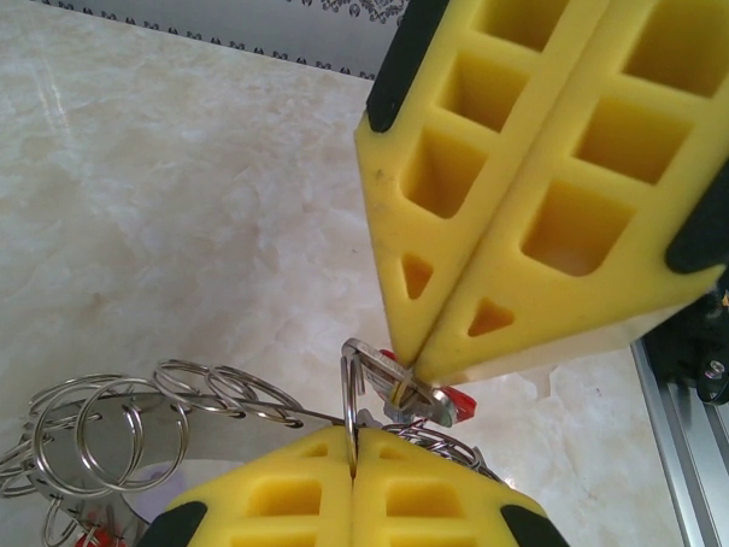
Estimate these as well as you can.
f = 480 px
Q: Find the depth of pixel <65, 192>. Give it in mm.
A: 350 millimeters
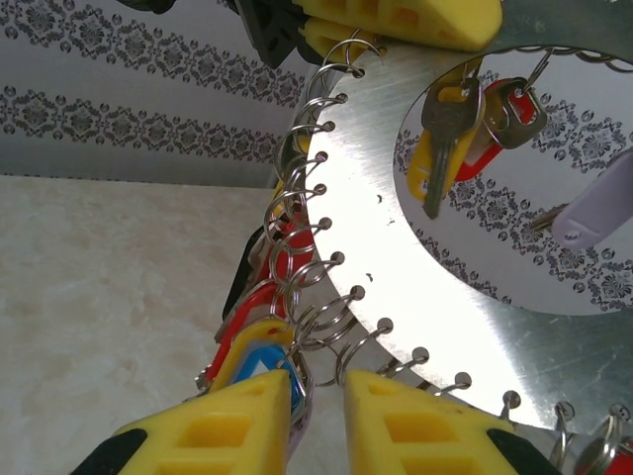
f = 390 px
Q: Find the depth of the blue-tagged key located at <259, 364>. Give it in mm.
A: 118 millimeters
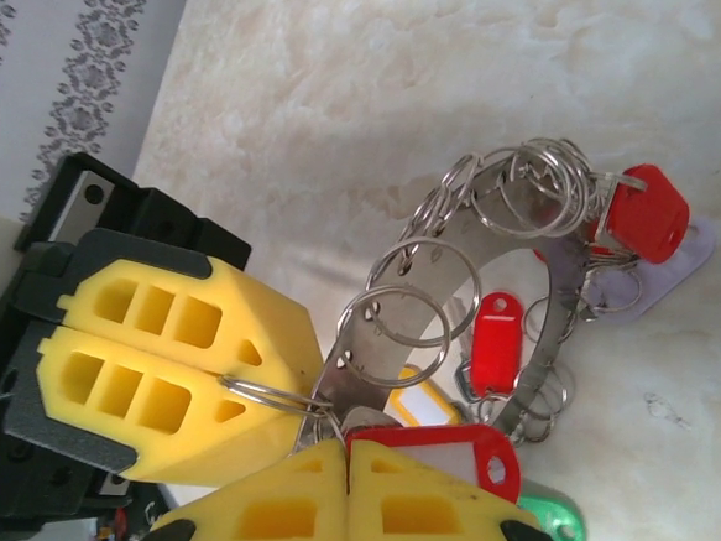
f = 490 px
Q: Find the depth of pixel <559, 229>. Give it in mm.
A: 126 millimeters
